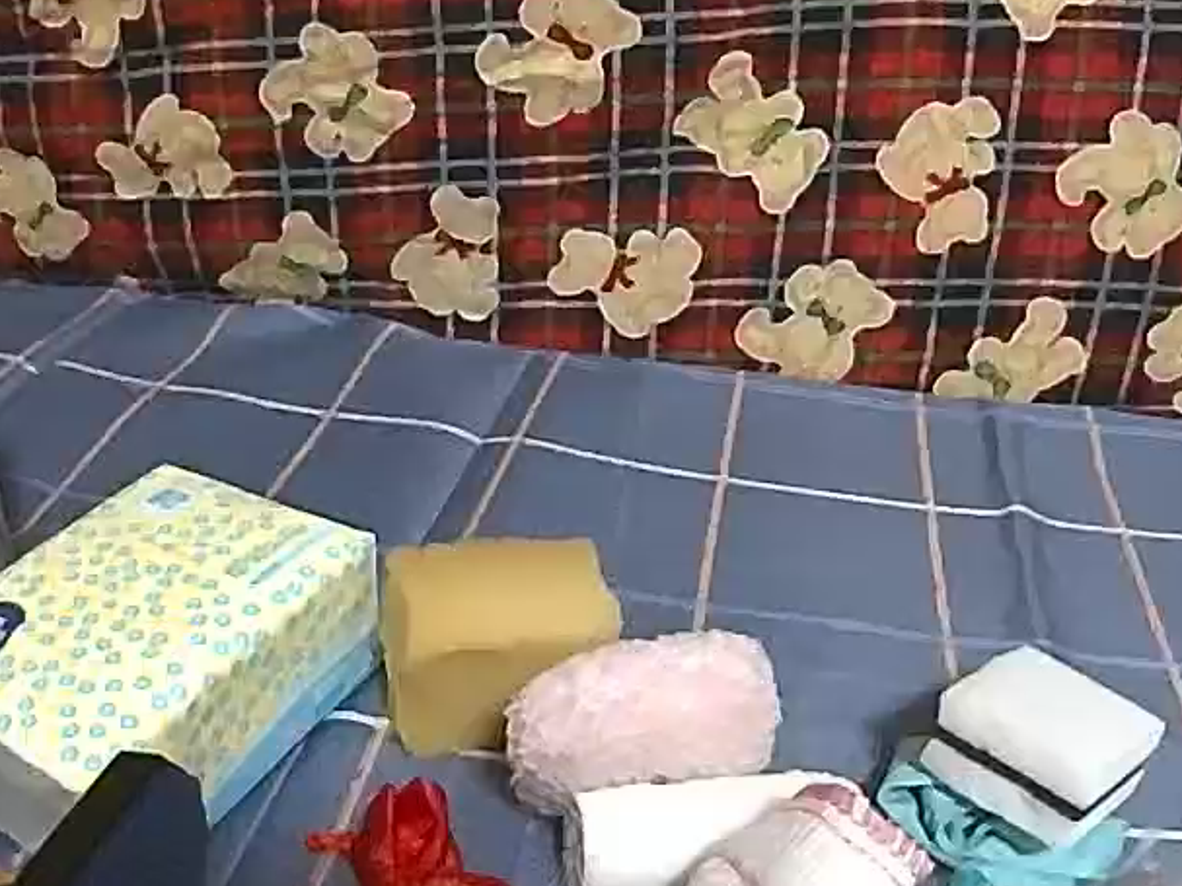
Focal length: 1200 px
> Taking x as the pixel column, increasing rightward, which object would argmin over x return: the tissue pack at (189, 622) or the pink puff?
the tissue pack
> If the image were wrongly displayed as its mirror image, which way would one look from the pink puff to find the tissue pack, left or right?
right
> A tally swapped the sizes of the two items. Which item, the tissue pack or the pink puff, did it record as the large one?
the pink puff
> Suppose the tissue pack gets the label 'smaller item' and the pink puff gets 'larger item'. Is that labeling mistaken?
yes
